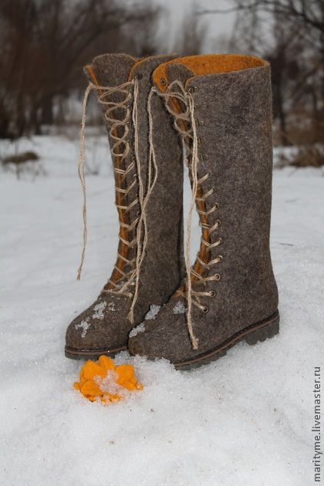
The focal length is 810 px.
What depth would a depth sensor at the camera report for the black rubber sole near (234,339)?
1086 millimeters.
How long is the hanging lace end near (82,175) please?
270 millimeters.
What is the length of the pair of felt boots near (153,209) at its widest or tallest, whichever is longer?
410 millimeters.
